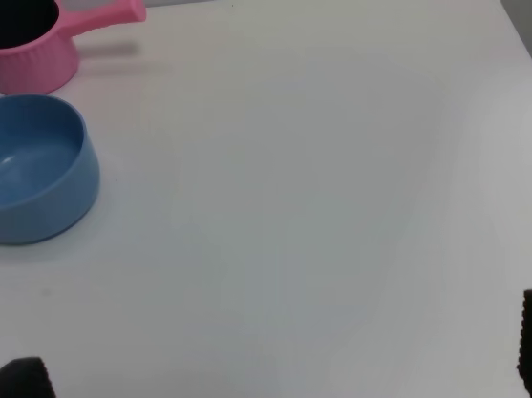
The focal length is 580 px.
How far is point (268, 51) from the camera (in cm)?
57.4
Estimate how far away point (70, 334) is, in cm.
38.1
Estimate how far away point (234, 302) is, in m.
0.395
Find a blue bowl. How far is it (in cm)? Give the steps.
Position in the image: (38, 173)
Edge pixels: (50, 96), (50, 238)
Apparent span = 238 − 96 = 142 px
Physical span ≈ 11.4 cm
Distance = focal length × physical span / apparent span = 580 × 11.4 / 142 = 46.6 cm
